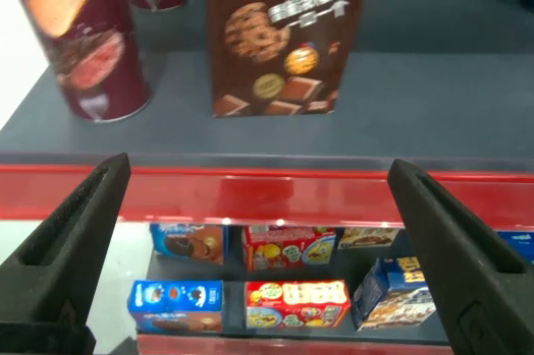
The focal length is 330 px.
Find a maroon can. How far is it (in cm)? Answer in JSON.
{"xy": [95, 56], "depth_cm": 20.0}
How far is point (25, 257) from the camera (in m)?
0.08
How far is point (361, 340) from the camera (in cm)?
51.7
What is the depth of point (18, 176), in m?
0.22
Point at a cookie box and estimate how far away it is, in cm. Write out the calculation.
Position in the image: (278, 56)
Edges: (210, 58), (348, 58)
Apparent span = 348 - 210 = 138 px
Real span ≈ 8.6 cm
Depth = focal length × real span / apparent span = 330 × 8.6 / 138 = 20.6 cm
